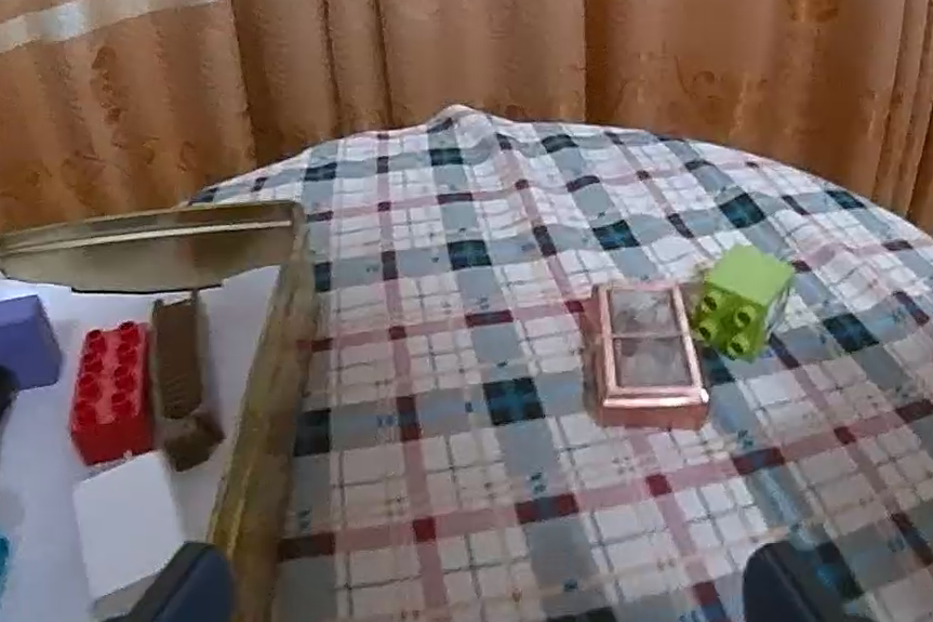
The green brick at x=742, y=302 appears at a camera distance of 257 mm.
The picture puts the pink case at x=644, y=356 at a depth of 252 mm.
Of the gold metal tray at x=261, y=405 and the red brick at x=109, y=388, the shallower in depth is the gold metal tray.
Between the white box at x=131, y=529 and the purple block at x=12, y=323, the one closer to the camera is the white box.
